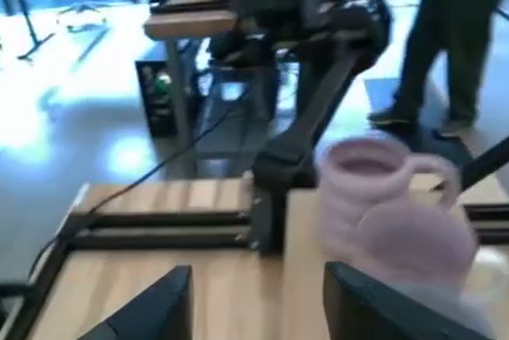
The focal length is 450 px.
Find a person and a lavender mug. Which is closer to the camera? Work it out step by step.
Person: at (458, 22), depth ≈ 194.5 cm
Lavender mug: at (390, 215), depth ≈ 35.4 cm
Comparison: 35.4 < 194.5
Closer: lavender mug
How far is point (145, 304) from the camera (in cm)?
8.2
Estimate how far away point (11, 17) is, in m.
4.349
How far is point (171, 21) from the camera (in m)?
1.750
